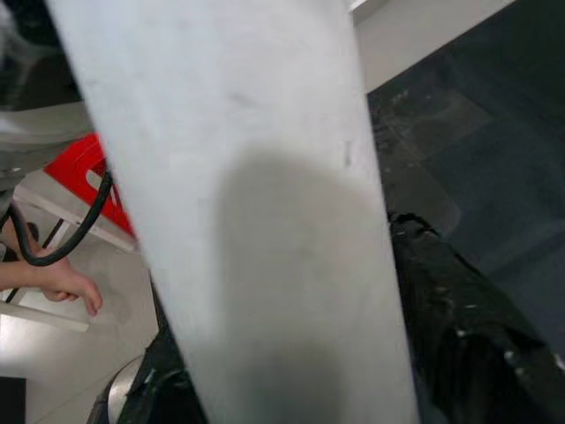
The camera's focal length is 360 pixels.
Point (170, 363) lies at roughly 6.4cm from the camera.
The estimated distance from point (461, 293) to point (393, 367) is 1.8cm.
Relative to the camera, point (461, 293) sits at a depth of 6.2cm.
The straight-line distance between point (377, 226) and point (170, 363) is 4.4cm.
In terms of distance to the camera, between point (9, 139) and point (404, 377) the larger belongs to point (9, 139).
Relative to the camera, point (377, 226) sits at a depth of 6.0cm.
